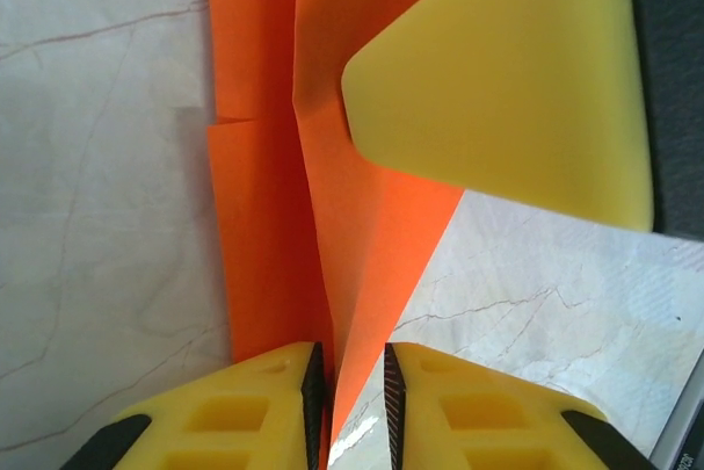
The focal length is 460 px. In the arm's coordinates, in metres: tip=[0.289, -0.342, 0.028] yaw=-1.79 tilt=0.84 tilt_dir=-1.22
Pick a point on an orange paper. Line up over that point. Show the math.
Orange paper: pixel (328, 235)
Where the gripper would land: (332, 356)
Gap right in the picture ≈ -0.002 m
Gap up in the picture ≈ 0.026 m
Picture right, in the arm's axes = (cos(yaw), sin(yaw)) = (cos(-1.79), sin(-1.79)) = (-0.217, -0.976)
Picture up, in the arm's axes = (-sin(yaw), cos(yaw)) = (0.976, -0.217)
Move = gap right * picture right + gap up * picture up = -0.002 * (-0.217, -0.976) + 0.026 * (0.976, -0.217) = (0.026, -0.004) m
New position = tip + move = (0.289, -0.342) + (0.026, -0.004) = (0.315, -0.346) m
Length of the move = sqrt(0.026^2 + (-0.004)^2) = 0.026 m
Lined up to begin with (within 0.02 m)? 0.026 >= 0.02, so no
